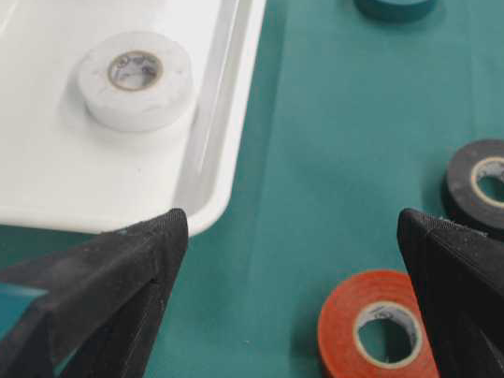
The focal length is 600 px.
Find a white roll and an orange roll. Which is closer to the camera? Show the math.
White roll: at (136, 79), depth ≈ 41.9 cm
Orange roll: at (381, 335), depth ≈ 33.1 cm
Compare the depths: 33.1 < 41.9
Closer to the camera: orange roll
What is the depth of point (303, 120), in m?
0.411
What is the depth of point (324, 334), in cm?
31.4
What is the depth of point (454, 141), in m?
0.405
